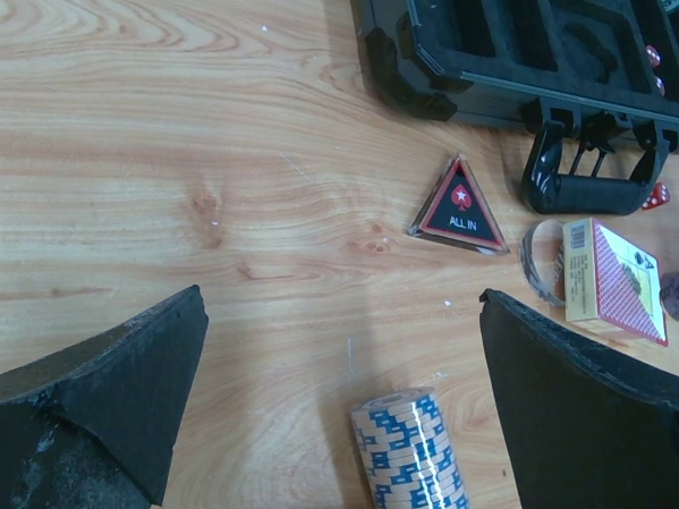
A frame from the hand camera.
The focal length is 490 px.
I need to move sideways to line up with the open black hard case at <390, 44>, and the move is 2.4 centimetres right.
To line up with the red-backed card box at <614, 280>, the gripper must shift right.
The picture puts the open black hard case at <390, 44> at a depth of 26.3 centimetres.
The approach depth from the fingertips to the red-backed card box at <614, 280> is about 9.2 centimetres.
